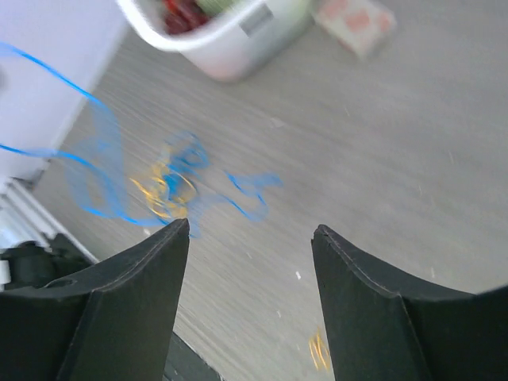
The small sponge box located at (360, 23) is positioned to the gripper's right.
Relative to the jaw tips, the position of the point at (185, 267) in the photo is lower.
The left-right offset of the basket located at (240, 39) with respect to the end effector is 1.9 centimeters left.
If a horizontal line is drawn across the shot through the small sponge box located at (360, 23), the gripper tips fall below it.
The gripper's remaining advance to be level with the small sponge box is 40.5 centimeters.
